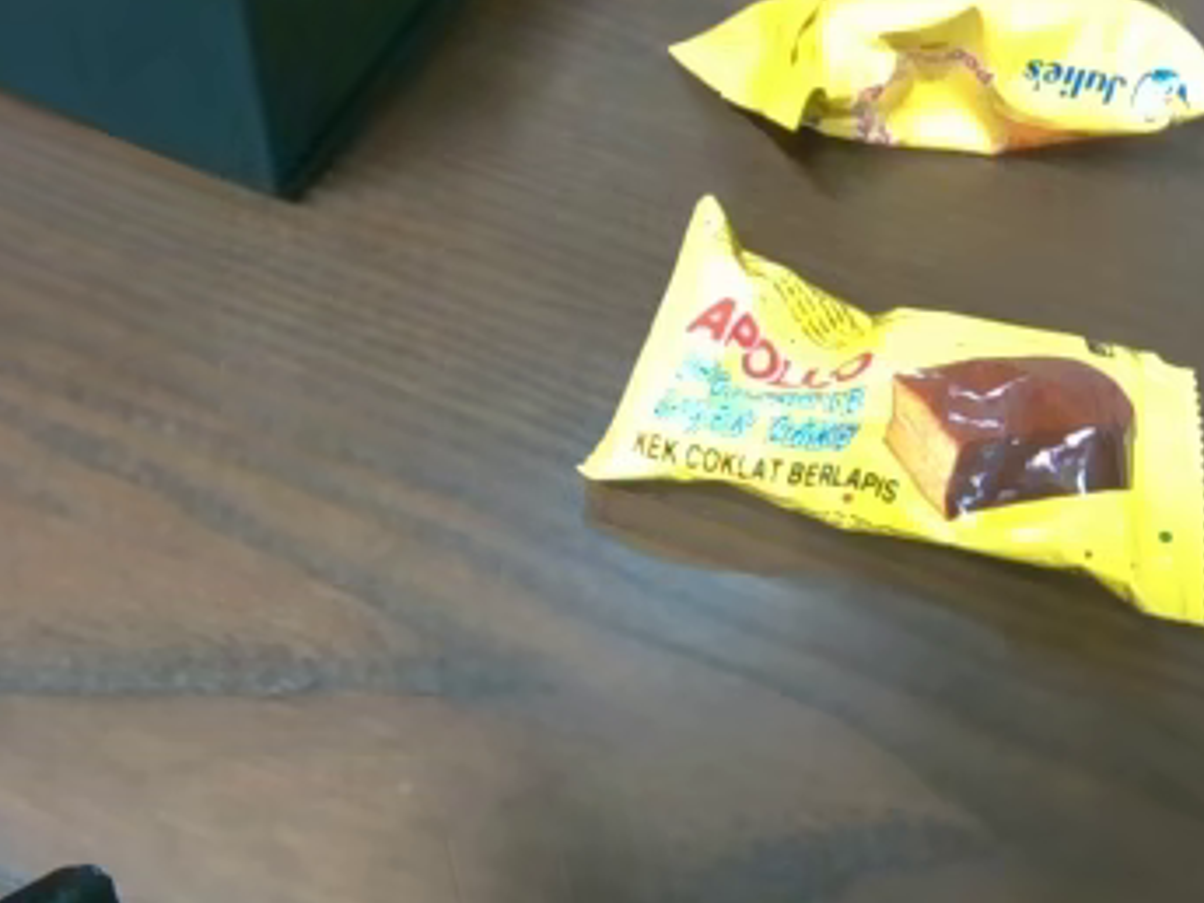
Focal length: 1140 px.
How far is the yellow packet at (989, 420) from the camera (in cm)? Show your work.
Physical span ≈ 10.2 cm
Edges: (649, 338), (1201, 471)
Span in pixels = √((1201 - 649)² + (471 - 338)²) = 568 px
Depth = focal length · physical span / span in pixels = 1140 · 10.2 / 568 = 20.5 cm
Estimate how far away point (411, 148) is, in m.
0.240
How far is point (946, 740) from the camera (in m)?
0.195
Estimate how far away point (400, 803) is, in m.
0.177
